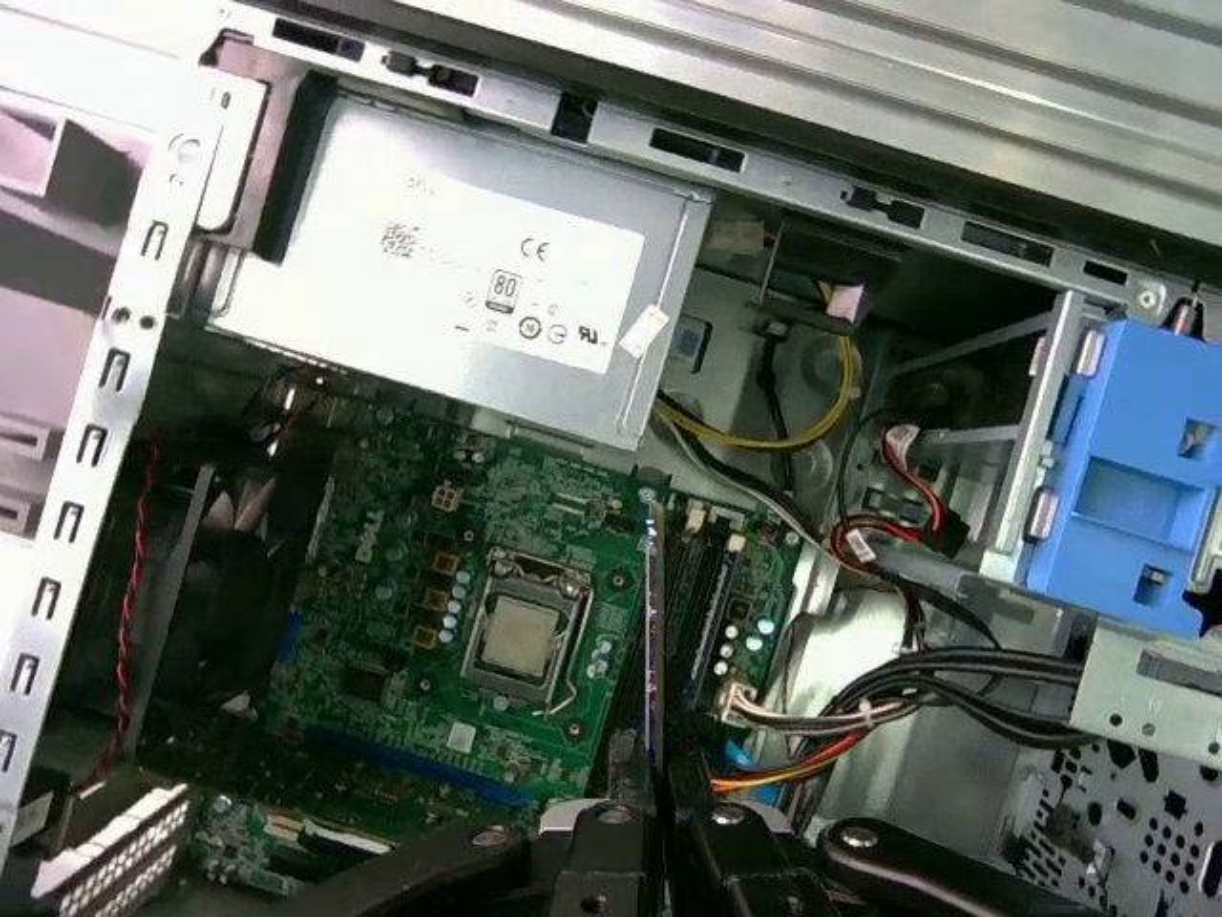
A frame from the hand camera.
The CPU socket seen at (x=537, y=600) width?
Something like 48 mm.
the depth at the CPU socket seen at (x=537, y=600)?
Maybe 359 mm.
